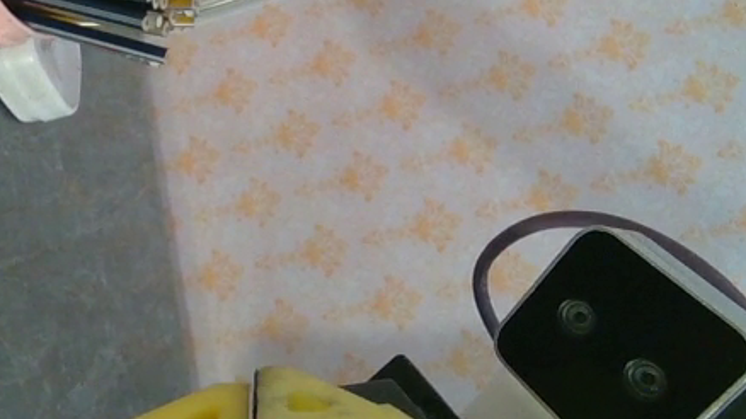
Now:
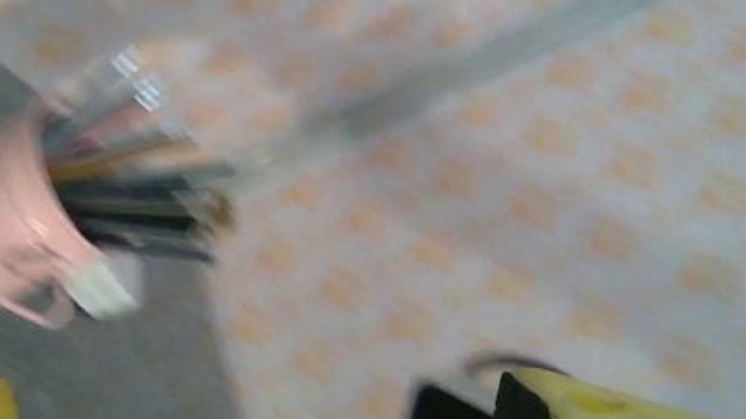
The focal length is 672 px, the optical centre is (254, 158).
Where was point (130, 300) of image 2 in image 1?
[64, 107]
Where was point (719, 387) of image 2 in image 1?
hidden
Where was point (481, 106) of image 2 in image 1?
out of view
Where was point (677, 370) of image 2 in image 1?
hidden
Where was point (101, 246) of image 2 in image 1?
[29, 23]
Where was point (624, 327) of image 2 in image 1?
[577, 207]
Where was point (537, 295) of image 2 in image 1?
[497, 165]
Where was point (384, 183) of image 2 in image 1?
[358, 27]
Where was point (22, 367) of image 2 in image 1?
out of view
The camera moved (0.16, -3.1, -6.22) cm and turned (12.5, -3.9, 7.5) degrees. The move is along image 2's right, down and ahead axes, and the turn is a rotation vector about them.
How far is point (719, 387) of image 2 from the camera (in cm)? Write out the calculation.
In image 1: hidden, so can't triangulate
Depth by eye ≈ 65.8 cm
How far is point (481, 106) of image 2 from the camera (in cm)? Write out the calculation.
In image 1: out of view, so can't triangulate
Depth by eye ≈ 85.9 cm
